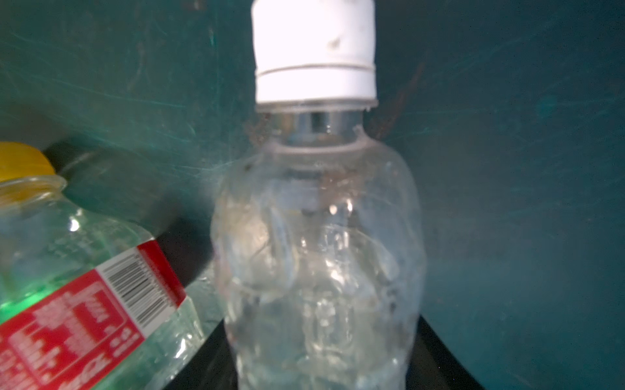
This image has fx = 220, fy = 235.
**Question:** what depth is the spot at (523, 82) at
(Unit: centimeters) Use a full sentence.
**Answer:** In camera coordinates, the spot at (523, 82) has a depth of 8.5 cm.

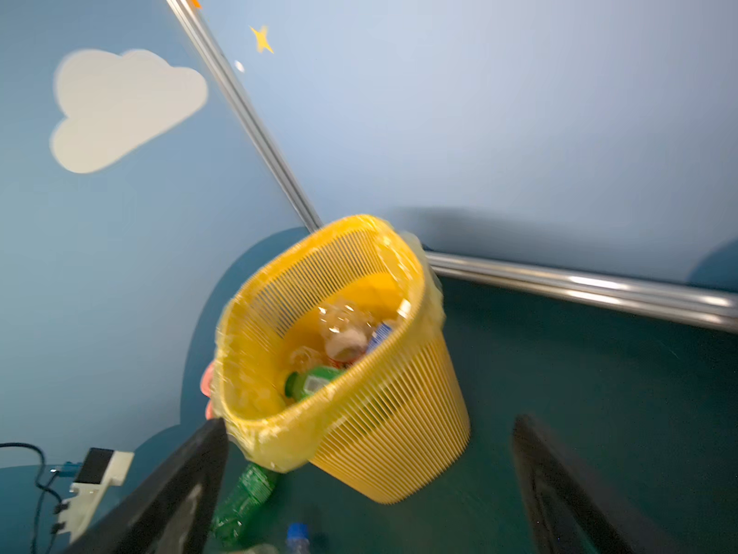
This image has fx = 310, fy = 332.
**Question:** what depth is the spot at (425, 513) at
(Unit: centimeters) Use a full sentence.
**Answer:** In camera coordinates, the spot at (425, 513) has a depth of 44.8 cm.

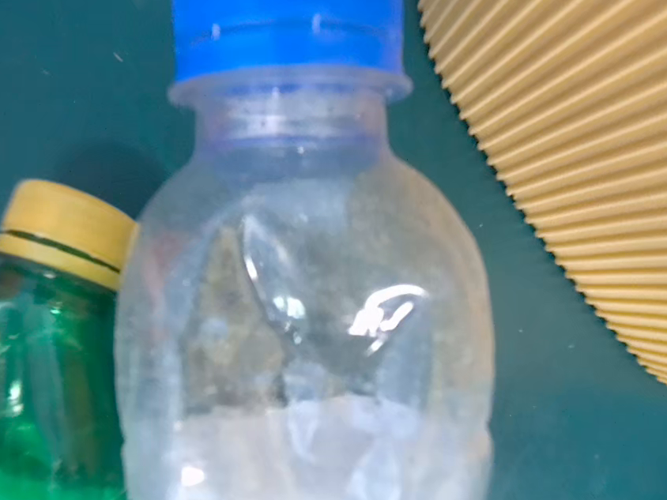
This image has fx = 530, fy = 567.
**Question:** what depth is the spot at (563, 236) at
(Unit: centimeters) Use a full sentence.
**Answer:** In camera coordinates, the spot at (563, 236) has a depth of 15.7 cm.

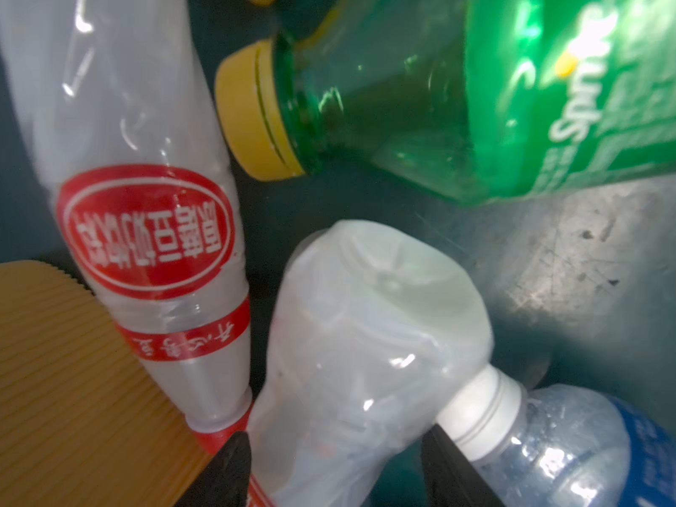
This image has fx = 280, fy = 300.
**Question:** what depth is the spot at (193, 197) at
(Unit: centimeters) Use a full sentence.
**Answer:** In camera coordinates, the spot at (193, 197) has a depth of 7.7 cm.

